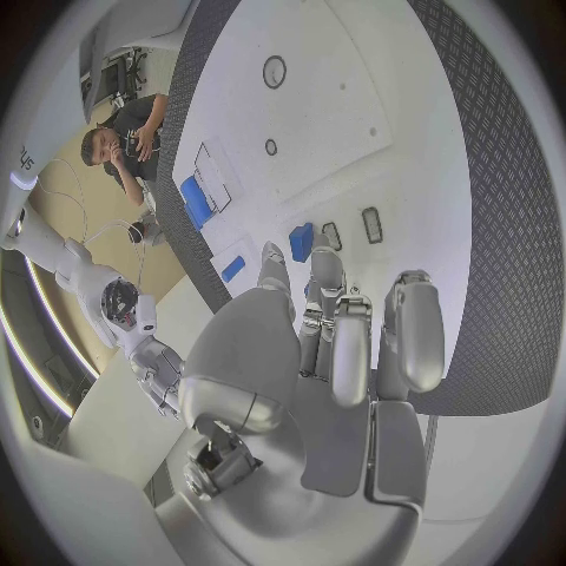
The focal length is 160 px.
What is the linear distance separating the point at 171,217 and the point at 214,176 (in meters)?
0.323

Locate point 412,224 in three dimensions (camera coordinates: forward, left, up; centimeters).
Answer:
(9.5, -9.4, 3.5)

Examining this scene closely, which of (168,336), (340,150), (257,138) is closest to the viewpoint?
(340,150)

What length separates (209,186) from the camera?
18.5 cm

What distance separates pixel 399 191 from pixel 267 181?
118 mm

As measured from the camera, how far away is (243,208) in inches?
7.54

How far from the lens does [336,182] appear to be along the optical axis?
0.113 meters

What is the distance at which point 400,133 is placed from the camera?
0.070m

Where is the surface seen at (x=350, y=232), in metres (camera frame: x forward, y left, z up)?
(0.125, -0.054, 0.034)

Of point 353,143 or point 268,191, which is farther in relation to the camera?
point 268,191

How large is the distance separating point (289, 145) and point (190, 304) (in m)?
1.363

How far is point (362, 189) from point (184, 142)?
0.862 feet

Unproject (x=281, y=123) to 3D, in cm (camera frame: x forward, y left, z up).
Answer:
(10.5, 0.4, 10.4)

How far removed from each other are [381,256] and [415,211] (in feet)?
0.133

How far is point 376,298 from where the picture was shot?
5.82 inches

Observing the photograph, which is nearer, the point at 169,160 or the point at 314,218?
the point at 314,218

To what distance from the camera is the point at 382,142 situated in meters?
0.076

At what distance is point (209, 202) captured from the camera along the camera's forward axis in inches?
8.17

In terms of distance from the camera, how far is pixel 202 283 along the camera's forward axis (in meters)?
0.479

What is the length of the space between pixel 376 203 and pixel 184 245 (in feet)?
1.589

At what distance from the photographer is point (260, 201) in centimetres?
16.9

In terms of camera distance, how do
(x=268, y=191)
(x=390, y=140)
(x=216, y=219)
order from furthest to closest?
(x=216, y=219), (x=268, y=191), (x=390, y=140)

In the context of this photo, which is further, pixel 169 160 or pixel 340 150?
pixel 169 160
